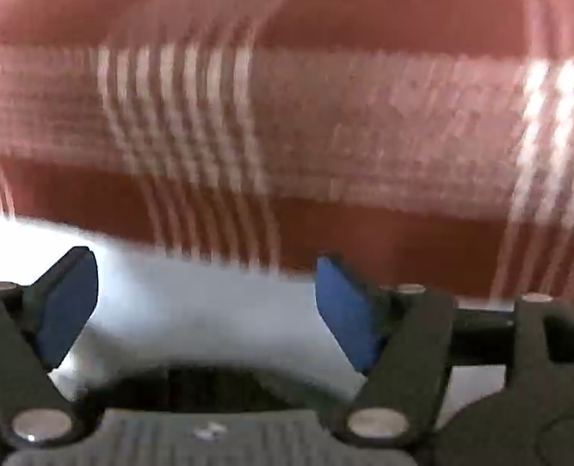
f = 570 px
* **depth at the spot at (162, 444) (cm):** 5.7
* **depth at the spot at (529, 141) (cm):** 21.9
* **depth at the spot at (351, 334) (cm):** 10.9
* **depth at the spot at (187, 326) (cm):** 55.5
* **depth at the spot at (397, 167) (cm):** 25.0
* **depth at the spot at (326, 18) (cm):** 25.1
